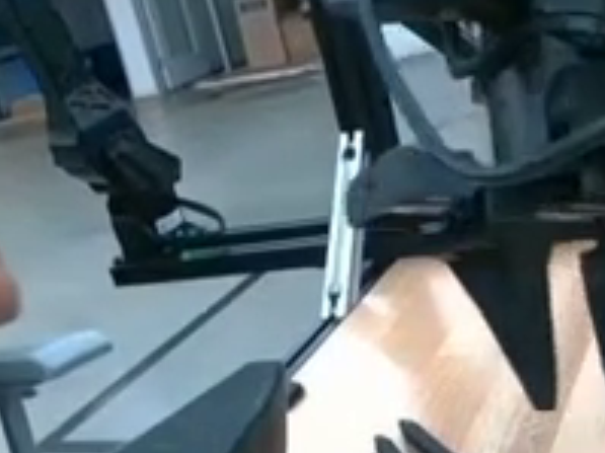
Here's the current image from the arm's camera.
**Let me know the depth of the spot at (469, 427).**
~49.3 cm

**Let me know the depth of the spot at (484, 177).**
~34.7 cm

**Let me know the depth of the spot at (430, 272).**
~72.9 cm

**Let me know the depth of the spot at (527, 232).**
~36.4 cm

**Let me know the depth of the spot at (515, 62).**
~39.2 cm

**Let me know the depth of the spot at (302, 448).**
~52.1 cm

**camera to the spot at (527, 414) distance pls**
~49.0 cm

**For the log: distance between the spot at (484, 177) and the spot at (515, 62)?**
~7.0 cm

